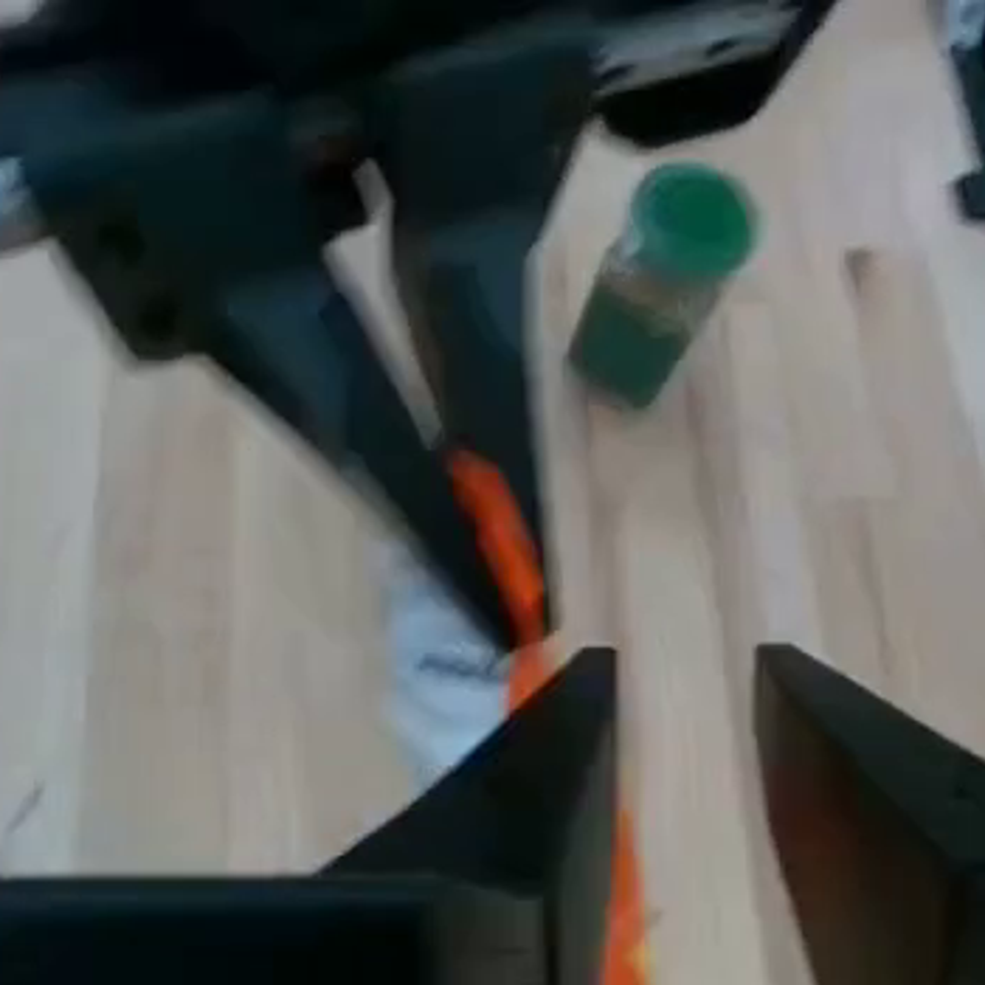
**Question:** Give me the width of the green lid, please.
A: 0.075 m B: 0.040 m
**Answer:** B

